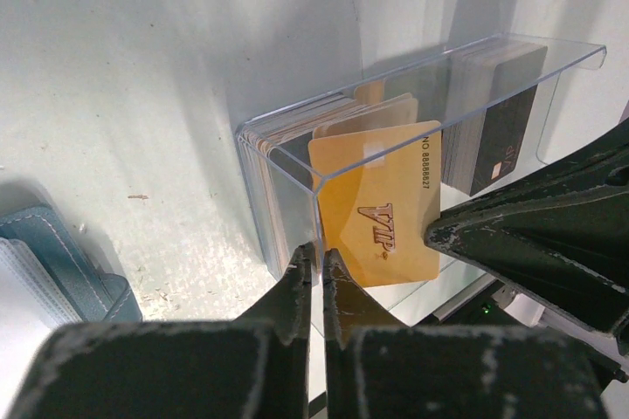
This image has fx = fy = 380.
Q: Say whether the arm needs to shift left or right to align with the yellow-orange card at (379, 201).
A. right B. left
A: A
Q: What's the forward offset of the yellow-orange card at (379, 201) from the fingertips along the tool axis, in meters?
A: 0.027 m
